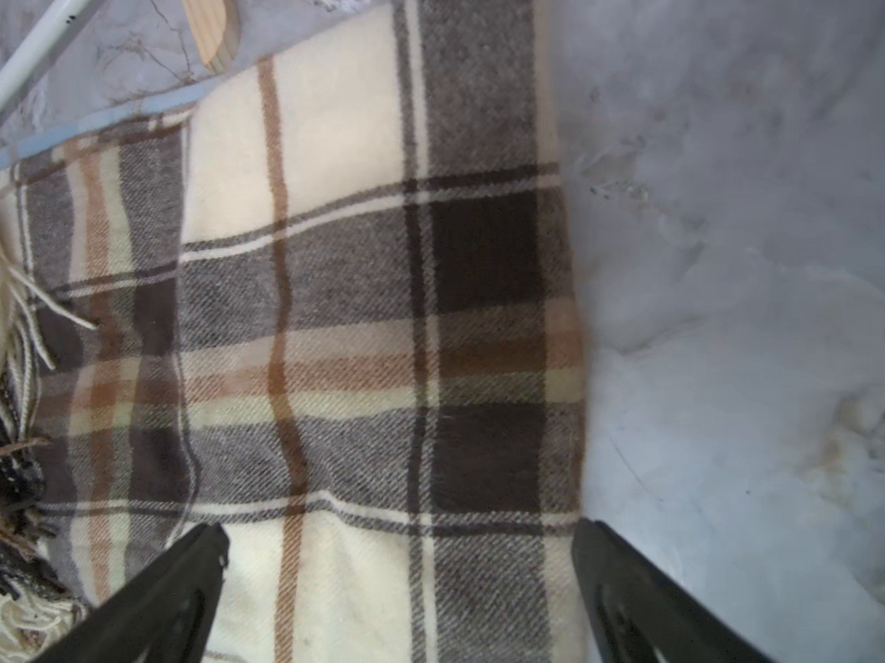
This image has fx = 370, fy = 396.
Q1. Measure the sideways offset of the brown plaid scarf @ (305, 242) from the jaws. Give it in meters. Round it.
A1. Left 0.05 m.

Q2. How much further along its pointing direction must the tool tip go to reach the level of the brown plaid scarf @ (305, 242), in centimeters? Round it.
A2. Roughly 11 cm.

